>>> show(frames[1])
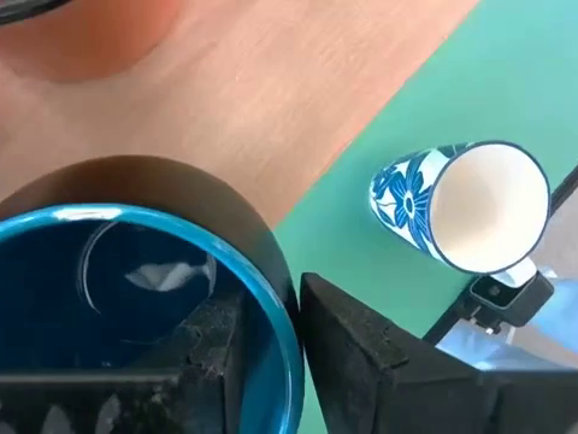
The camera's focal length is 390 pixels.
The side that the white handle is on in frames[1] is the right.
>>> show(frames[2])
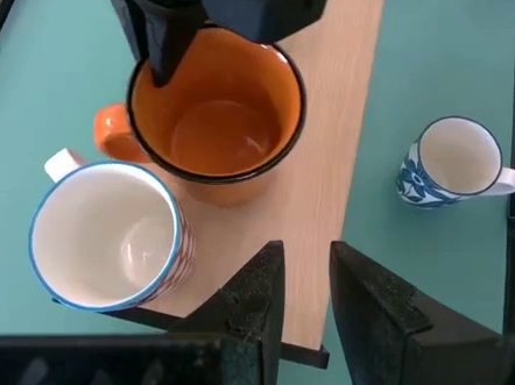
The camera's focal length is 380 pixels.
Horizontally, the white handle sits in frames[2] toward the left.
